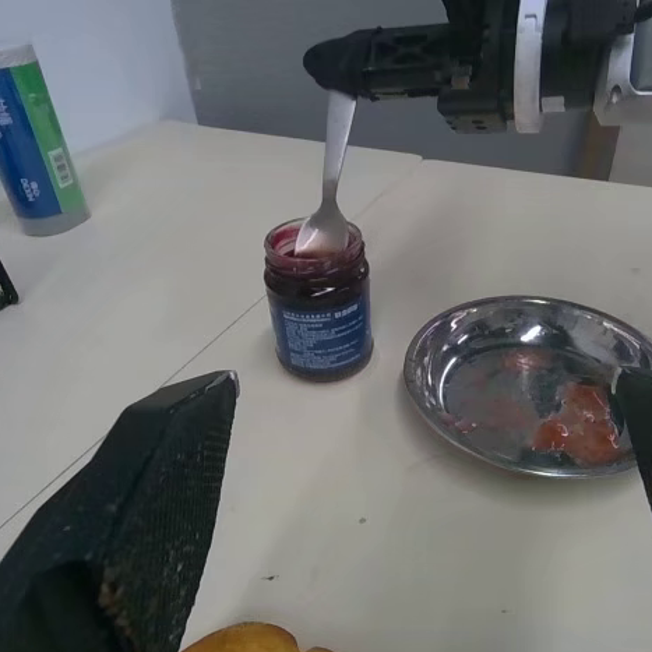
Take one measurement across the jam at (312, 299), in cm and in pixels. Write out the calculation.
Real size: about 5.2 cm
Opposite edges: (268, 302), (367, 296)
Size in pixels = sqrt((367 - 268)^2 + (302 - 296)^2) = 99 px
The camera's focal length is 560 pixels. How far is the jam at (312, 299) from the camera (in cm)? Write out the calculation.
Depth = focal length * real size / size in pixels = 560 * 5.2 / 99 = 29.4 cm
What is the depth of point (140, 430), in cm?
7.2
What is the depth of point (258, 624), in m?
0.188
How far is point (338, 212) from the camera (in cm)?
28.1
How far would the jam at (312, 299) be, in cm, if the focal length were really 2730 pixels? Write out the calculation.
Depth = focal length * real size / size in pixels = 2730 * 5.2 / 99 = 143.4 cm
